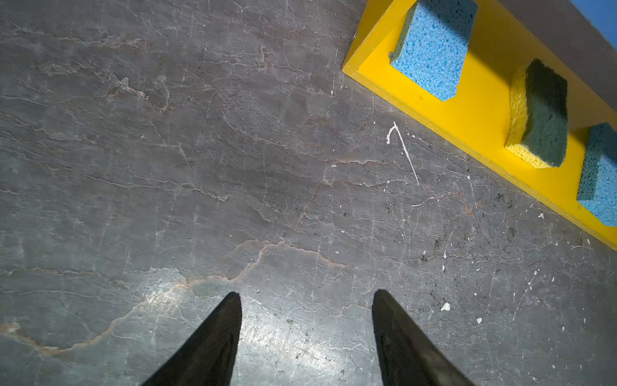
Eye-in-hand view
Input: What's the lateral misalignment of the scourer near (536, 141) relative to the jaws, in meters? Roughly is fine. Format: JSON Use signs: + is left.
Output: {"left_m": -0.27}
Input: What's the lateral misalignment of the blue sponge near (433, 41) relative to the jaws, in meters? Roughly is fine. Format: JSON Use signs: + is left.
Output: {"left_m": -0.14}
Input: What's the remaining forward stroke to the scourer near (536, 141), in meters? Roughly is fine. Format: JSON
Output: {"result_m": 0.18}
Input: How far ahead, along the approach direction, is the blue sponge near (433, 41) from the gripper fingers, in meters? Roughly is fine. Format: JSON
Output: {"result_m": 0.20}
